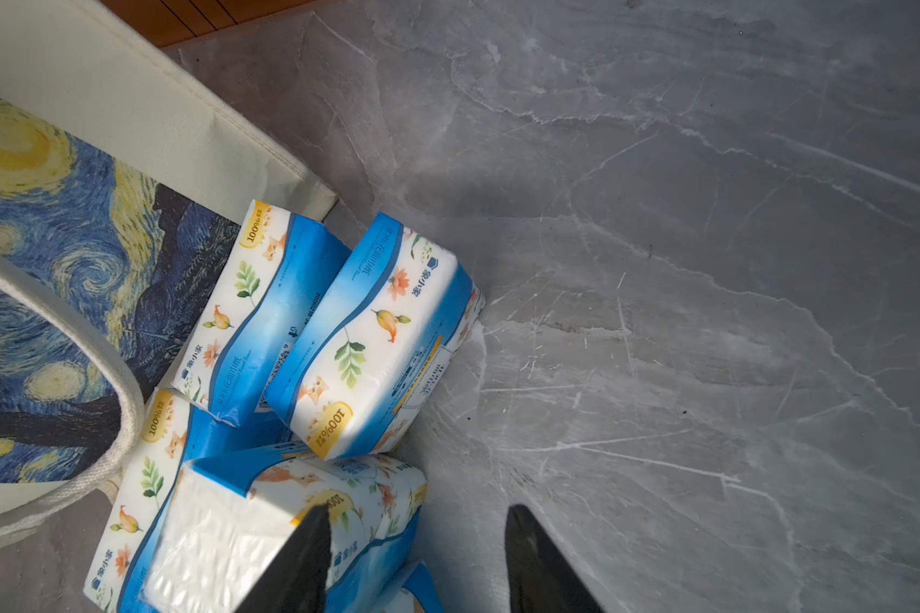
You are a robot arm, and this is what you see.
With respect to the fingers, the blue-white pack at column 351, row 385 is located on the left.
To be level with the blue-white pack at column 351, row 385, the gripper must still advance 10.5 cm.
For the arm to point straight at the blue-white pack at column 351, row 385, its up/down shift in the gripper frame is 3.5 cm down.
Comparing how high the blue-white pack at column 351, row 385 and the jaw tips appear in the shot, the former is higher.
